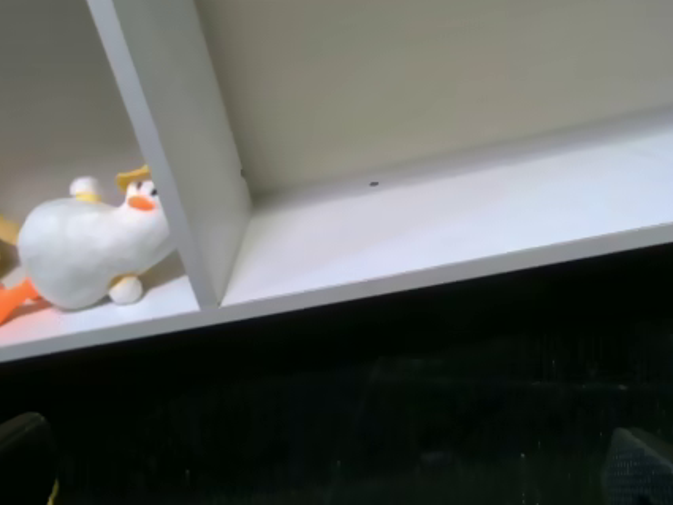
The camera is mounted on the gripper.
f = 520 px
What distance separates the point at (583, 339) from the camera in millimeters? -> 358 mm
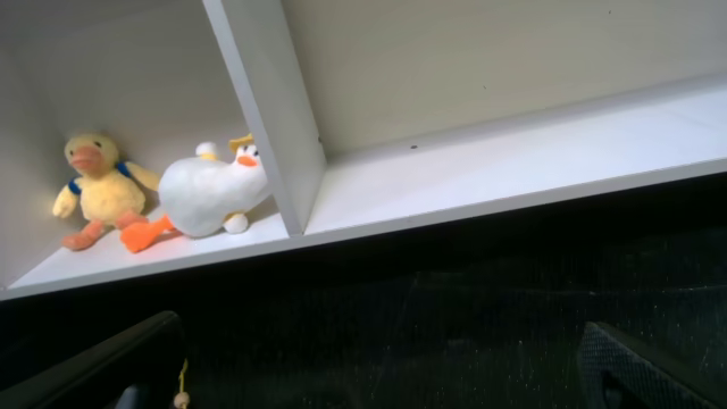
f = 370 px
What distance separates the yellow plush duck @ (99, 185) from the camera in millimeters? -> 419 mm
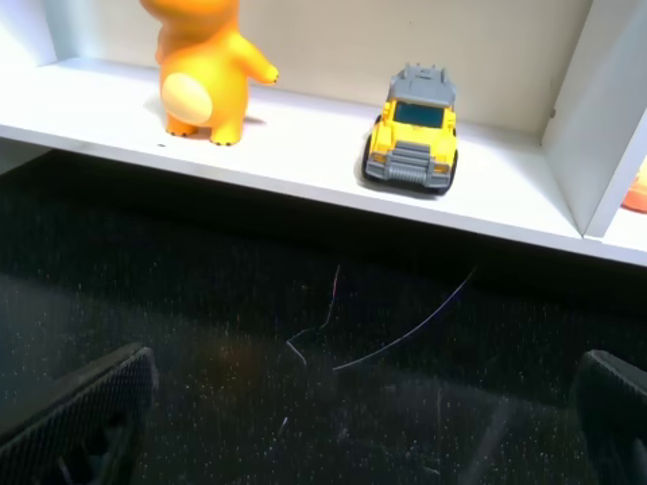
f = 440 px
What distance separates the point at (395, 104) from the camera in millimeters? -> 295 mm
